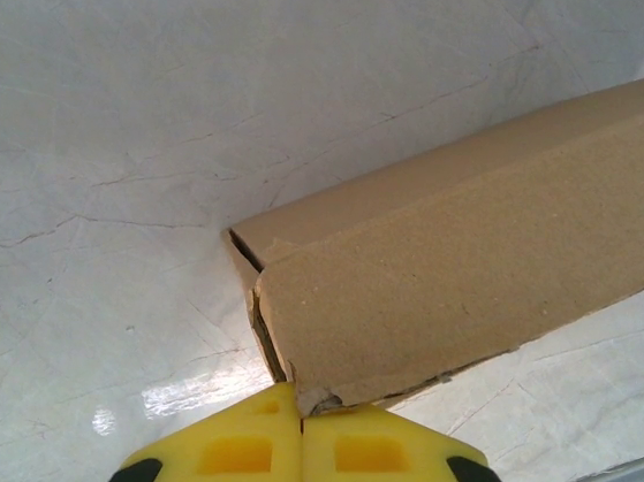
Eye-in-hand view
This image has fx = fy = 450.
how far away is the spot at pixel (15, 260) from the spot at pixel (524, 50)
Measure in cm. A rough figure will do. 29 centimetres
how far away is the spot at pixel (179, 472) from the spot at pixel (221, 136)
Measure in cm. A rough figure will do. 18 centimetres
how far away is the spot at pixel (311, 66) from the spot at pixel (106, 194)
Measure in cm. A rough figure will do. 12 centimetres
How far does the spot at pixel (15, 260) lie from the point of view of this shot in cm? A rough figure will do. 20 centimetres
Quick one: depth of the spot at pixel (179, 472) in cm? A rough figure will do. 6 centimetres
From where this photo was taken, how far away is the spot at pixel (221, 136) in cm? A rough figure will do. 22 centimetres
